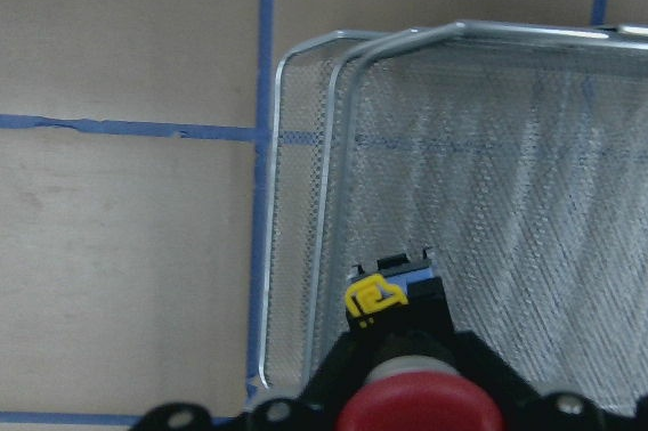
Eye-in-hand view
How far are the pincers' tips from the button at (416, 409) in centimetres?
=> Approximately 4.0 cm
